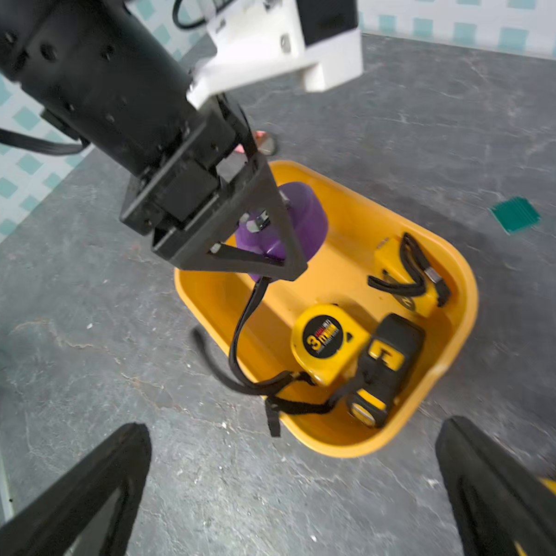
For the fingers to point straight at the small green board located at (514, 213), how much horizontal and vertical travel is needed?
19.8 cm to the right, 0.4 cm up

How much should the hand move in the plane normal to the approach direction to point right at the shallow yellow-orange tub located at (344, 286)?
4.9 cm to the right, 6.4 cm down

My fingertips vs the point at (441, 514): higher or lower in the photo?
higher

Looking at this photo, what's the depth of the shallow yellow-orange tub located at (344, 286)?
30.8 cm

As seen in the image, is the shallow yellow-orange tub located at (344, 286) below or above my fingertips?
above

